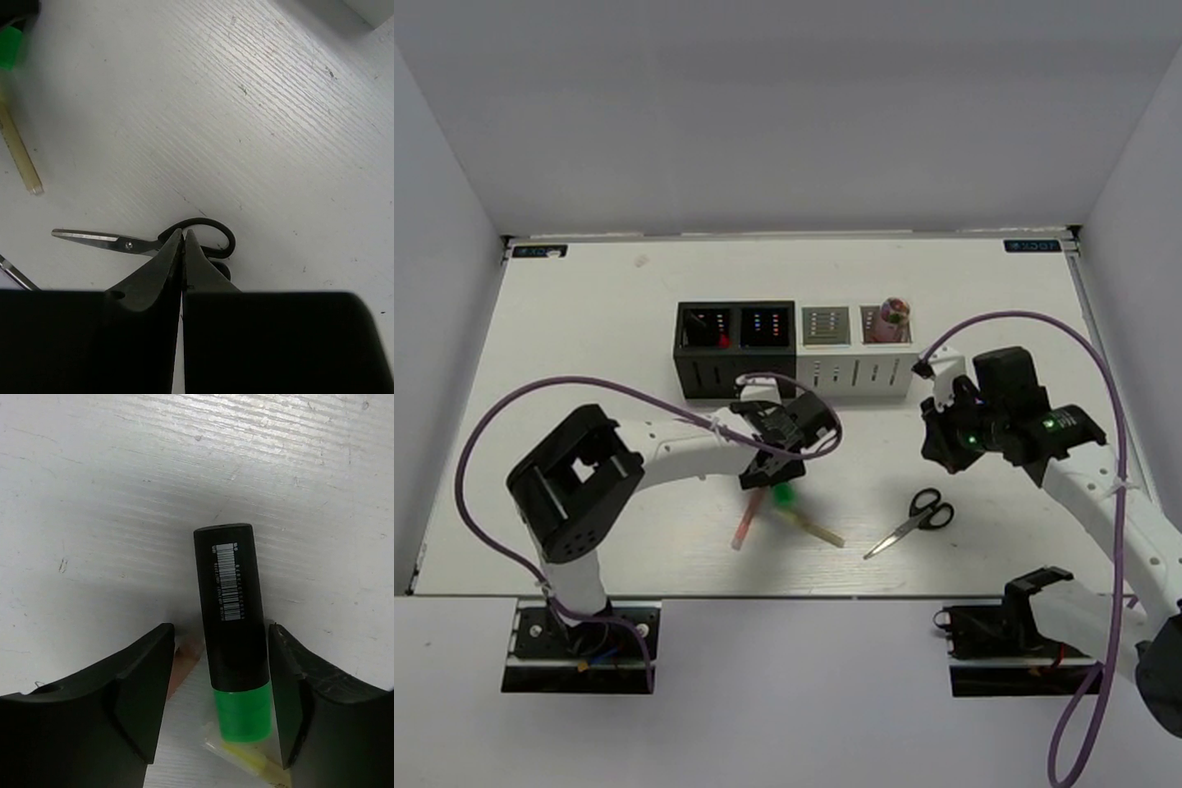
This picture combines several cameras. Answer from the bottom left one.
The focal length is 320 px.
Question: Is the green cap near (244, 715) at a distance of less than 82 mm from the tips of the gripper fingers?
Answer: Yes

